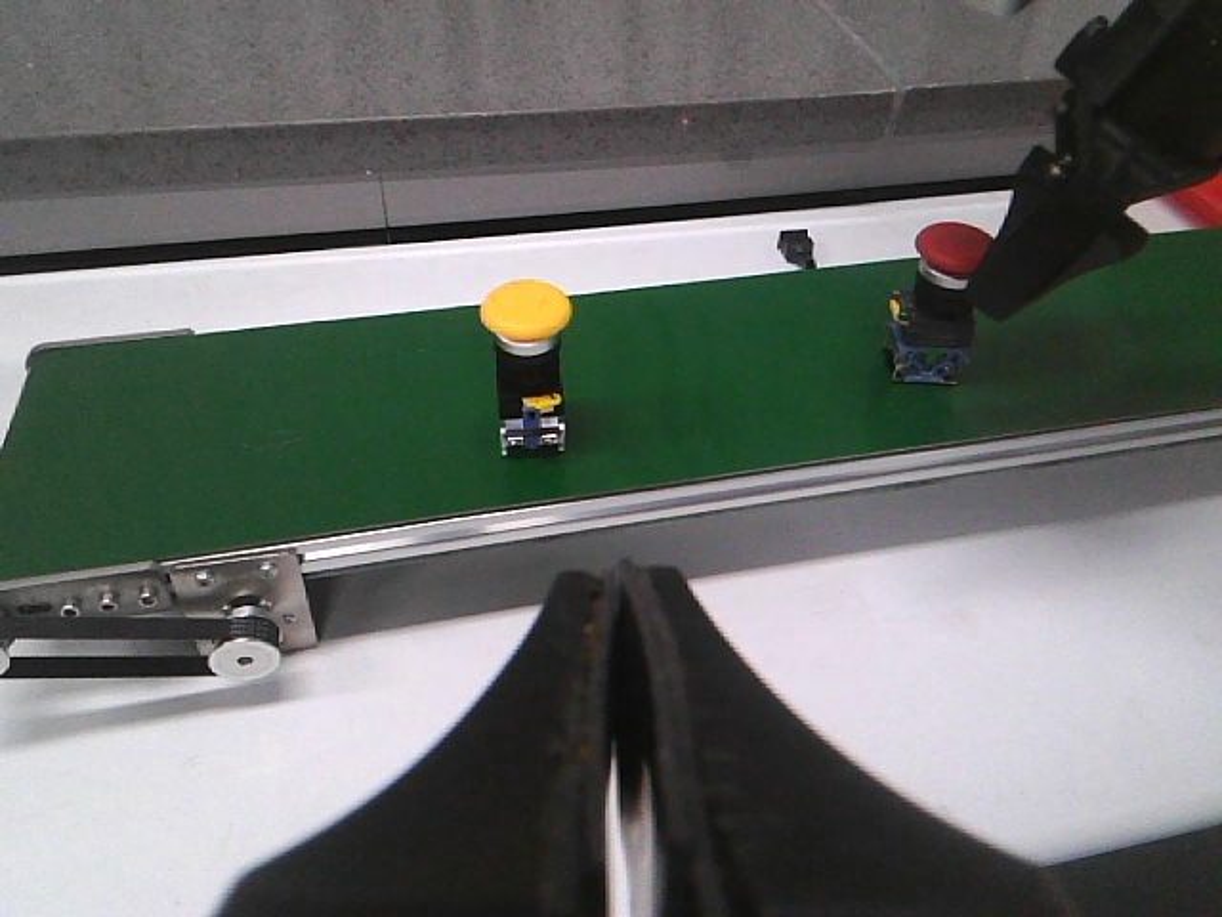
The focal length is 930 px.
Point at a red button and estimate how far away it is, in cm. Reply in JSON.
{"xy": [951, 249], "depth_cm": 42.6}
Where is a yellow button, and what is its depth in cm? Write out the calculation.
Location: (524, 310)
Opposite edges: (482, 310), (571, 310)
Size in the image = 571 - 482 = 89 px
Actual size ≈ 3.6 cm
Depth = focal length * actual size / size in the image = 930 * 3.6 / 89 = 37.6 cm
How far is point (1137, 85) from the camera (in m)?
0.339
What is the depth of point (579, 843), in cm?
6.5
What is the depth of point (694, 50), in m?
0.704
